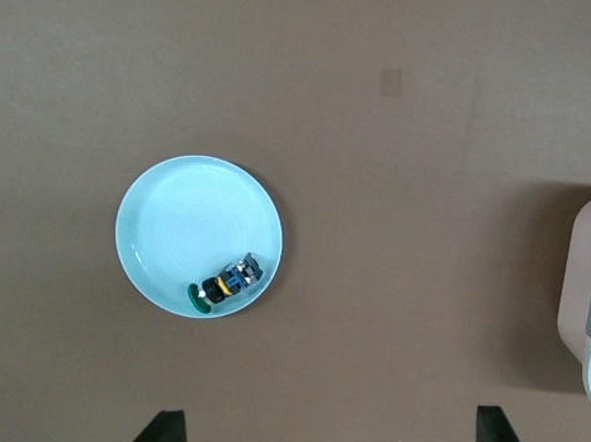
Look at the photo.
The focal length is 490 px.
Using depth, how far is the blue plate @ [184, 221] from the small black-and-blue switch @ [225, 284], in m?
Somewhere around 0.091 m.
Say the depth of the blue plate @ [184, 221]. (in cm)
The blue plate @ [184, 221] sits about 56.1 cm away.
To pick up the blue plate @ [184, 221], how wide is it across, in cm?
Maybe 18.8 cm.
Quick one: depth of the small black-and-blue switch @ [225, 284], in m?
I'd estimate 0.536 m.
